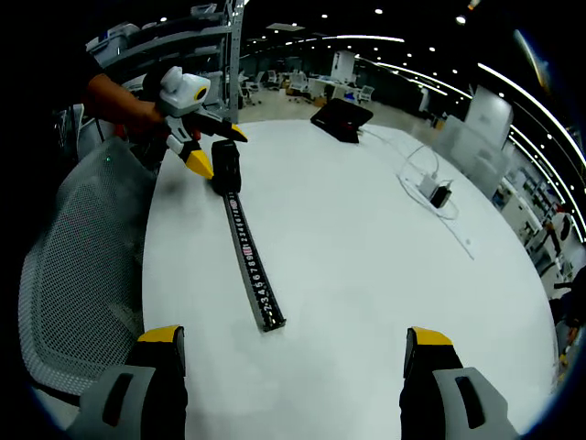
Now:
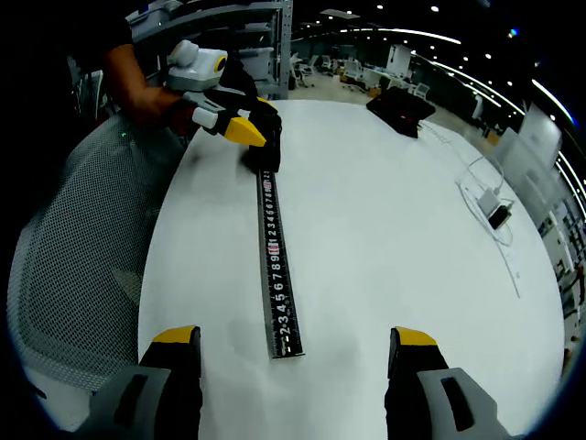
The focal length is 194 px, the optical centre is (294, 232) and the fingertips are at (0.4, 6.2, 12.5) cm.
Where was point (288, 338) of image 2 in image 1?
[271, 312]
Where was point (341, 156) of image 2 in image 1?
[292, 170]
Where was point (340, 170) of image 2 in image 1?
[292, 183]
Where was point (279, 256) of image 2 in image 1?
[253, 255]
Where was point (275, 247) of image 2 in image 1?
[248, 250]
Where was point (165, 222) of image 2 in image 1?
[152, 243]
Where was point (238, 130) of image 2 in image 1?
[195, 163]
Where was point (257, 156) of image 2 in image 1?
[221, 179]
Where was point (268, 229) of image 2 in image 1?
[241, 237]
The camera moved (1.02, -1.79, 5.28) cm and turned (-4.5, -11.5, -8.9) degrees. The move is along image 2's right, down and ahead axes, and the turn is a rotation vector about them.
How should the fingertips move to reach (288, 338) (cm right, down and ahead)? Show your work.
Same point in image 1: (271, 312)
Lens distortion: too large to triangulate
Depth by eye ≈ 13.9 cm
Right of the camera ≈ -0.5 cm
Down from the camera ≈ 8.4 cm
From the fingertips = (right, down, depth) - fingertips = (-0.5, 8.4, 13.9) - (0.4, 6.2, 12.5) = (-0.9, 2.2, 1.4) cm
Between the fingers? no
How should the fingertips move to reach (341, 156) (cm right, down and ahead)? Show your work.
Same point in image 1: (292, 170)
Lens distortion: small
With the camera's turn undone = (292, 170) rotated by (4.5, 11.5, 8.9) degrees = (343, 155)
Disparity in x = 343 - 341 = 2 px, too small to triangulate
Depth by eye ≈ 30.1 cm
Right of the camera ≈ 7.9 cm
Down from the camera ≈ -12.9 cm
From the fingertips = (right, down, depth) - fingertips = (7.9, -12.9, 30.1) - (0.4, 6.2, 12.5) = (7.5, -19.1, 17.6) cm
Between the fingers? no
